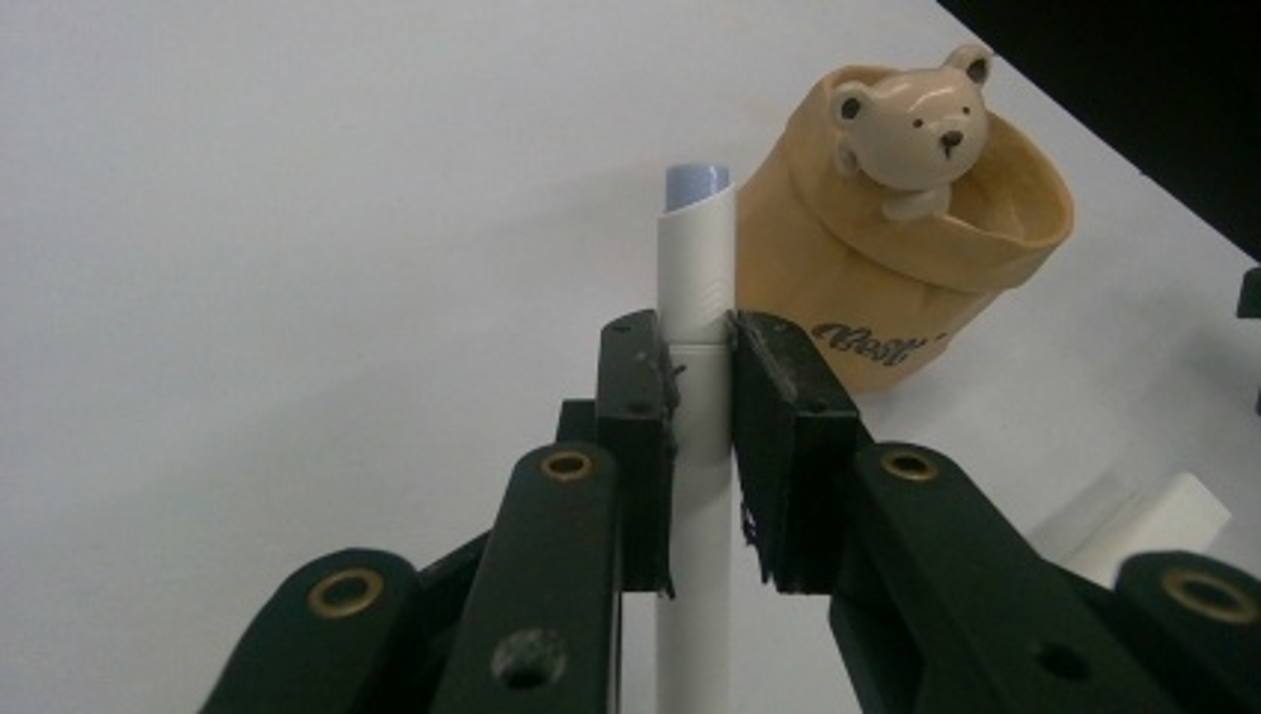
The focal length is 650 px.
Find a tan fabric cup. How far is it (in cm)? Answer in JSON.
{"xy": [878, 281], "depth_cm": 16.8}
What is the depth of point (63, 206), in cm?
17.2
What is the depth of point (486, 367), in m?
0.183
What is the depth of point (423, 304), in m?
0.189
